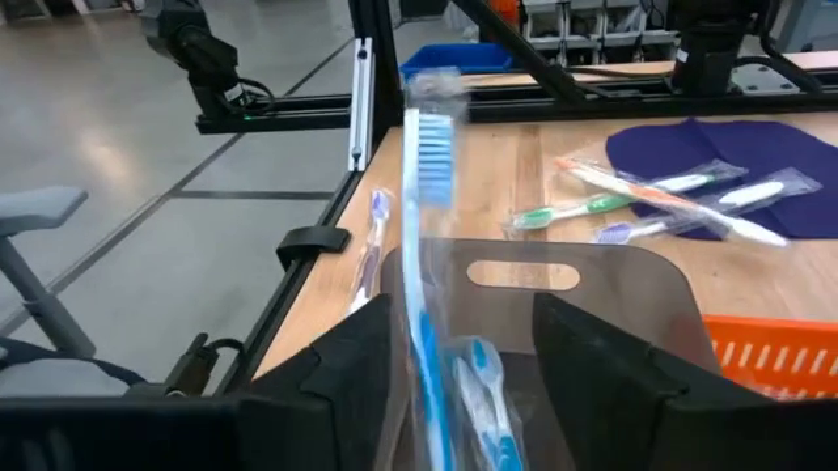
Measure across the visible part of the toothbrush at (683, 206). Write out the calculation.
Real size ≈ 19.3 cm
Opposite edges: (556, 162), (786, 243)
Apparent size = √((786 - 556)² + (243 - 162)²) = 244 px
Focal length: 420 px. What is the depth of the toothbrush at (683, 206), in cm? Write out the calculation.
Depth = focal length × real size / apparent size = 420 × 19.3 / 244 = 33.2 cm
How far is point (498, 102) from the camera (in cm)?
50.7
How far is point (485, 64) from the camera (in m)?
2.16
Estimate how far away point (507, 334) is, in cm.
24.4
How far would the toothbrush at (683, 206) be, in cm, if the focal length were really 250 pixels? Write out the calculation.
Depth = focal length × real size / apparent size = 250 × 19.3 / 244 = 19.8 cm
